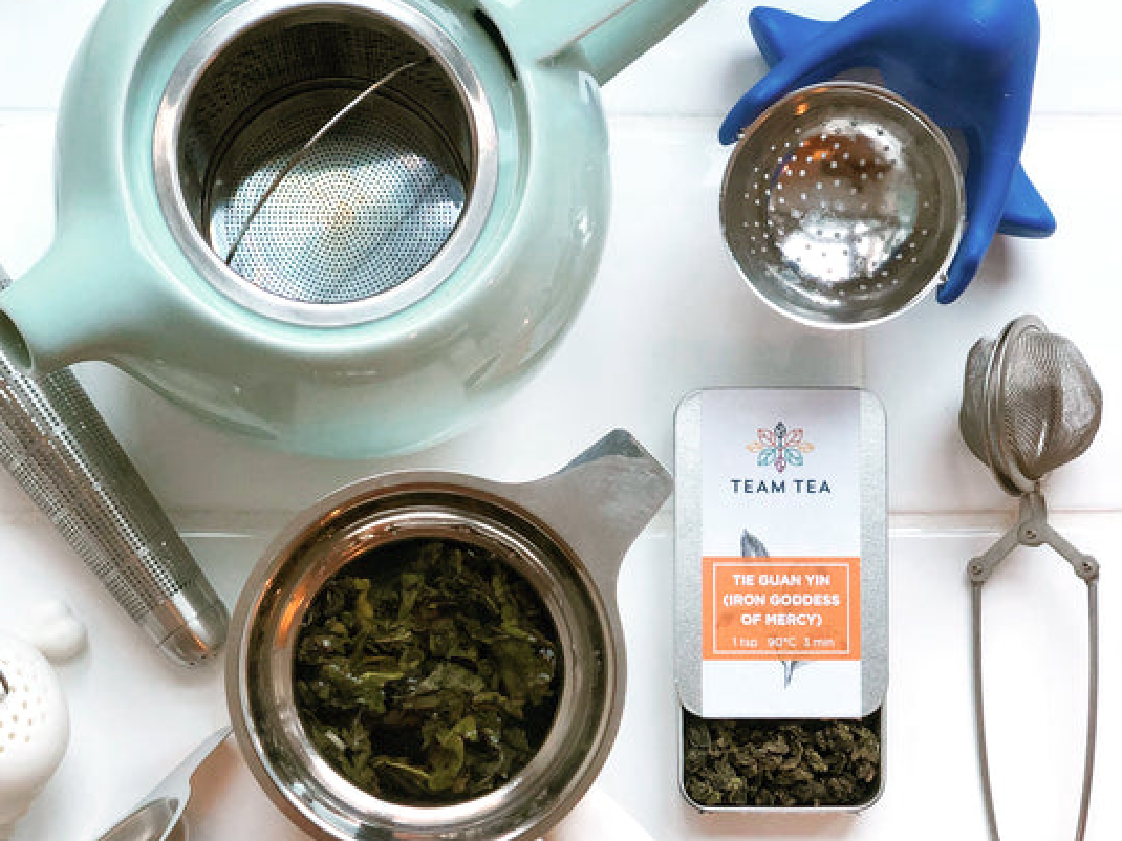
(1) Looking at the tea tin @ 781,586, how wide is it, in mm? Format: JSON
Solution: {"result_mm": 53}
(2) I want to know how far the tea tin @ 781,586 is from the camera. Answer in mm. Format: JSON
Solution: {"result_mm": 558}
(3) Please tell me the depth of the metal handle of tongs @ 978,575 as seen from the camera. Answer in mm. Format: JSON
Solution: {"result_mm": 562}
